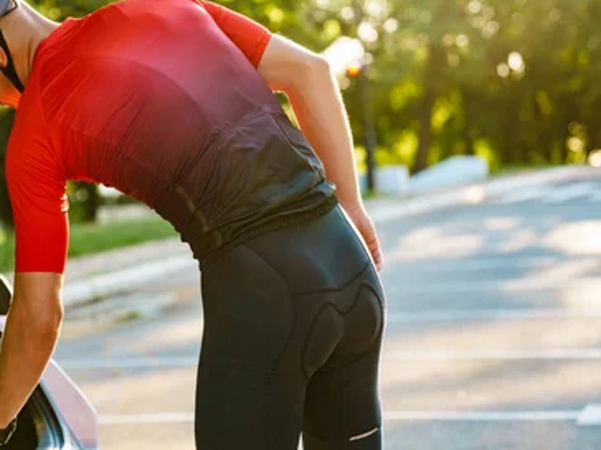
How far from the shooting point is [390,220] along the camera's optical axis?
82.3ft

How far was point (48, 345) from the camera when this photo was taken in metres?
2.80

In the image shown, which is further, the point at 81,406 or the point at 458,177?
the point at 458,177

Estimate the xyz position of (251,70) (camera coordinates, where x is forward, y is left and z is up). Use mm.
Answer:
(2865, 95, 302)

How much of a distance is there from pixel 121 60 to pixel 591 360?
6.86 m

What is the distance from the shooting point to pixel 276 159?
2.77m

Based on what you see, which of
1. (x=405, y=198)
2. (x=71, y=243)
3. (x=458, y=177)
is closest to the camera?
(x=71, y=243)

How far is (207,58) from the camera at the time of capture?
111 inches

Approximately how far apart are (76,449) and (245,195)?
1006 mm

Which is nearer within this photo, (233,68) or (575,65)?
(233,68)

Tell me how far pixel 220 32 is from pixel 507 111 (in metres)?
55.3

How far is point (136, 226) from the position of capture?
982 inches

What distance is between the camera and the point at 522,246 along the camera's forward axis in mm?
17621

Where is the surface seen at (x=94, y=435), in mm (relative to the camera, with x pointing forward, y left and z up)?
(3532, 492, -506)

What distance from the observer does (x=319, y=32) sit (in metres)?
41.9

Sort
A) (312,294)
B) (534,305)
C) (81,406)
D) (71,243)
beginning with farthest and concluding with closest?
(71,243) → (534,305) → (81,406) → (312,294)

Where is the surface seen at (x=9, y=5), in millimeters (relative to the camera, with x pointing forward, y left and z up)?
(2783, 553, 417)

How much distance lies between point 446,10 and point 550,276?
107ft

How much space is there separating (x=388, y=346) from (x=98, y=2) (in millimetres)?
17943

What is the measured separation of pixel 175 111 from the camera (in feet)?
8.92

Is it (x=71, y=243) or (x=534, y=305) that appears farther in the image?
(x=71, y=243)

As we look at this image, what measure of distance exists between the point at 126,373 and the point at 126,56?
286 inches

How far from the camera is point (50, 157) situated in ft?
9.01
